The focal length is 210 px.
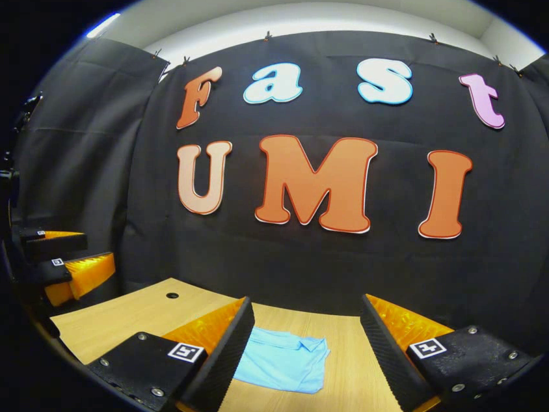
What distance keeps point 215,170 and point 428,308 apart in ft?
3.07

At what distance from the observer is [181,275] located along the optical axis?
0.80m

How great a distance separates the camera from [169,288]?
28.17 inches

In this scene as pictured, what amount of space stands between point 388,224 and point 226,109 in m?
0.70

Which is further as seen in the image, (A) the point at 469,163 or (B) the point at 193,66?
(B) the point at 193,66

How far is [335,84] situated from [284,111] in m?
0.20

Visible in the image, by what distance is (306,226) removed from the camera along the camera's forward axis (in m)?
0.60

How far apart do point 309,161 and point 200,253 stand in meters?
0.55

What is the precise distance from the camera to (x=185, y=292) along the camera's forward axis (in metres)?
0.71

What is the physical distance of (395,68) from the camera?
1.572 feet

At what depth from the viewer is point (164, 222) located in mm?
771

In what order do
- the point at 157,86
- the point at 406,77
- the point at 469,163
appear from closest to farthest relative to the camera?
the point at 469,163 < the point at 406,77 < the point at 157,86

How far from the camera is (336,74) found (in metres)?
0.55

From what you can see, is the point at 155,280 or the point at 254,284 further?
the point at 155,280

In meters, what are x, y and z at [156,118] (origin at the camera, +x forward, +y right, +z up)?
(0.721, -0.522, 0.420)

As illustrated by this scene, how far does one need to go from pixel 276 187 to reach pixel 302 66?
1.699 ft

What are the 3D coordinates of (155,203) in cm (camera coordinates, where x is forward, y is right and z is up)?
(75.9, -49.0, 1.4)

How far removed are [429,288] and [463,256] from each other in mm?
166

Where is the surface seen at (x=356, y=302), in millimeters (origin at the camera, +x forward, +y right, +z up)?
(582, 262, -365)

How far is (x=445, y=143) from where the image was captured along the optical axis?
0.45m

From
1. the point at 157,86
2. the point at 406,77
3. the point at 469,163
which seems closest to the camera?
the point at 469,163

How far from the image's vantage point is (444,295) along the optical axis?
0.47 m

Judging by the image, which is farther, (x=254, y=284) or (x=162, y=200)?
(x=162, y=200)
